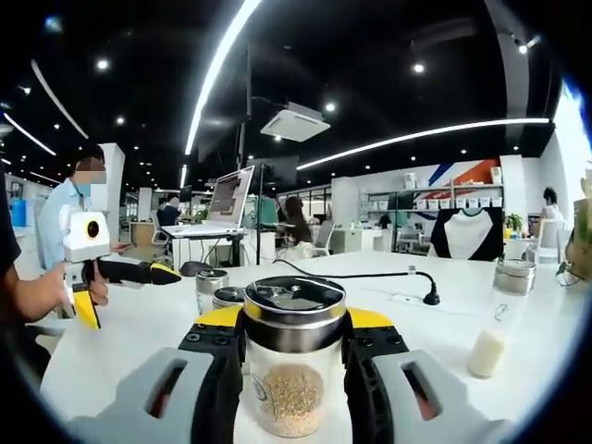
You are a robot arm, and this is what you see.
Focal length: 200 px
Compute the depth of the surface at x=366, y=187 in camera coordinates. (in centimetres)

547.6 cm

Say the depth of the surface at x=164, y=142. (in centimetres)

390.9 cm

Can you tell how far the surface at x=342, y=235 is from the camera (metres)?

3.534 m

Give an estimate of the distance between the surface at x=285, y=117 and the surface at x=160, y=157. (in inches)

170.9 in

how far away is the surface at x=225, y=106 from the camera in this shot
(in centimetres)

66.5 cm

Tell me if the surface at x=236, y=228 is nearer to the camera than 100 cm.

Yes

